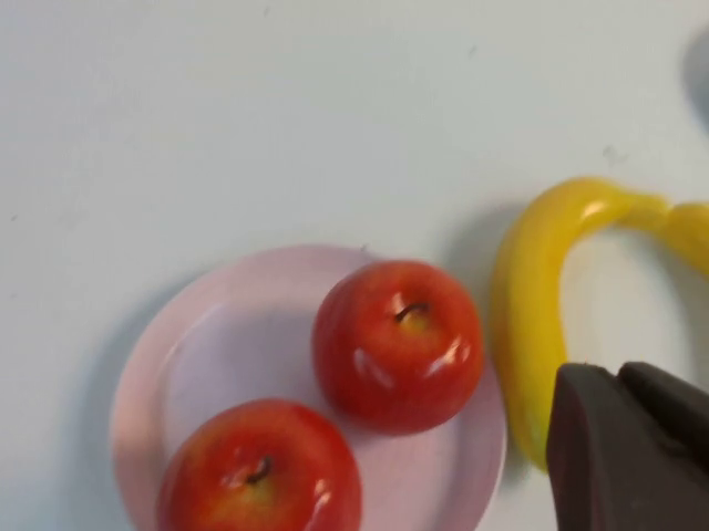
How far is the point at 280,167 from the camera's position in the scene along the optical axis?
0.418m

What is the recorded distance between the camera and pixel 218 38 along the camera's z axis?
471 mm

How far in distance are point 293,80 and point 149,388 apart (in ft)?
0.773

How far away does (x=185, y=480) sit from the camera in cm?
25.0

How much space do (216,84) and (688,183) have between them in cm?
31.3

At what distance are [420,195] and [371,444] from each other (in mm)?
161

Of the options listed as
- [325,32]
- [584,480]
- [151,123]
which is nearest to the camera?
[584,480]

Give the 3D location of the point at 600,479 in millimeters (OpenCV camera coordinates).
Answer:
(27, 22, 74)

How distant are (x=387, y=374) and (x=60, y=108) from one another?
0.951 ft

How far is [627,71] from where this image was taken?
0.483 meters

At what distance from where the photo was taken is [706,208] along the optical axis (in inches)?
15.33

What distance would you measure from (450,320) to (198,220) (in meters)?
0.177

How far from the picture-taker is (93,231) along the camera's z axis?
385 mm

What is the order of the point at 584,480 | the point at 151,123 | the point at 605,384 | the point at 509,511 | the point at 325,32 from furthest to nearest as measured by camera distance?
the point at 325,32 → the point at 151,123 → the point at 509,511 → the point at 605,384 → the point at 584,480

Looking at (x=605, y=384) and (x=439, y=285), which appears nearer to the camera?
(x=605, y=384)

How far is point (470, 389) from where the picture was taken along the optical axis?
292mm

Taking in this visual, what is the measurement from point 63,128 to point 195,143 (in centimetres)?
8.1

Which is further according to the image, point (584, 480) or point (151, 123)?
point (151, 123)

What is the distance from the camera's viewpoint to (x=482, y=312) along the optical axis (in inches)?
14.73

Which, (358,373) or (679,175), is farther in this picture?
(679,175)

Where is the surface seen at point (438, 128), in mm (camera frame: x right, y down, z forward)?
(58, -100, 443)

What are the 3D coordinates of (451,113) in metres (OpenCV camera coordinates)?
(0.067, -0.112, 0.451)

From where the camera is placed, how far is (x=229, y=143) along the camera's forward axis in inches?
16.73
